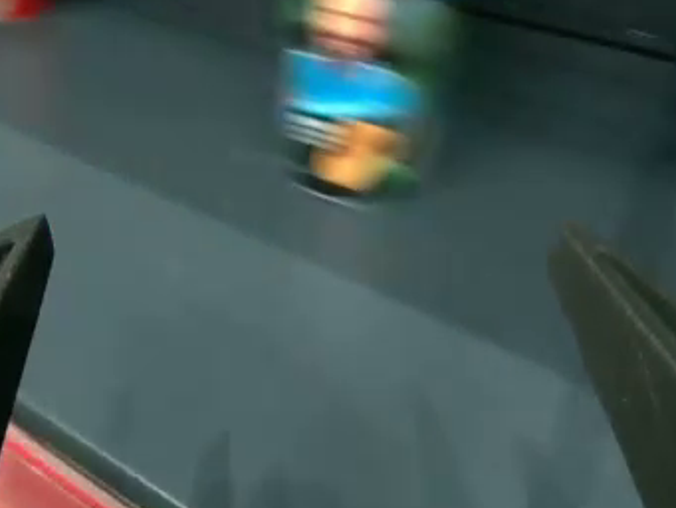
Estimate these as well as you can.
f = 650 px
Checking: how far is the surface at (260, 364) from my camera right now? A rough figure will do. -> It's roughly 0.24 m from the lens.
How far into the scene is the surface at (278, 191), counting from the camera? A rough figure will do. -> About 0.32 m from the camera.
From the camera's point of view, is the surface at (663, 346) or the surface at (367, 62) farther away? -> The surface at (367, 62) is further away.
